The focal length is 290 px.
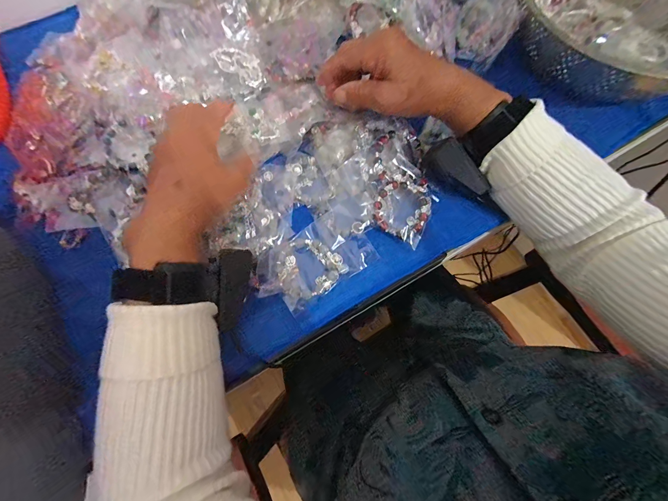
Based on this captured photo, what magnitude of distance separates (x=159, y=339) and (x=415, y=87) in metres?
0.29

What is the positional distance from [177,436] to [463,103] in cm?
34.9

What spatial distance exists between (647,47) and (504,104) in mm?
252

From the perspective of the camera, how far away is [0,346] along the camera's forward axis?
0.615 ft

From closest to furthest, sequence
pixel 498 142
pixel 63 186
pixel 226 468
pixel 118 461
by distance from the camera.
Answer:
1. pixel 118 461
2. pixel 226 468
3. pixel 498 142
4. pixel 63 186

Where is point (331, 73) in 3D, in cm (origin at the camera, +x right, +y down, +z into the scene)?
(-0.3, -18.5, 30.6)

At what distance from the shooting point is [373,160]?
1.053 ft

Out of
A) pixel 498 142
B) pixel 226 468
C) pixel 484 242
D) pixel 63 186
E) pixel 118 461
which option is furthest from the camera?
pixel 484 242

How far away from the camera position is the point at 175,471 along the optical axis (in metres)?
0.18

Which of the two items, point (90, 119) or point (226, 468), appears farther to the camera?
point (90, 119)

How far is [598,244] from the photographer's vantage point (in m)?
0.28

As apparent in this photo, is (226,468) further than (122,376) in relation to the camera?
Yes

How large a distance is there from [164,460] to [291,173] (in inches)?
10.57

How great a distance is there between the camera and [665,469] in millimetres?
192

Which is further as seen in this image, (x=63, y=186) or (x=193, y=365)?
(x=63, y=186)

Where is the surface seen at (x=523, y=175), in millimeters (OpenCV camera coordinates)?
(178, -71, 276)

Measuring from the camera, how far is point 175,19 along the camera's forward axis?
0.32m

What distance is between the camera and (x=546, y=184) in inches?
10.76

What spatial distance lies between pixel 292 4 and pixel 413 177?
0.29 m

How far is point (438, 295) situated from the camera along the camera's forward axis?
0.55 m

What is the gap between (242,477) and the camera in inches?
8.56

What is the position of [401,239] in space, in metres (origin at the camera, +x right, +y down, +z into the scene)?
(0.071, -0.011, 0.310)

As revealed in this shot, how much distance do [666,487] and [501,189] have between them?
243 millimetres
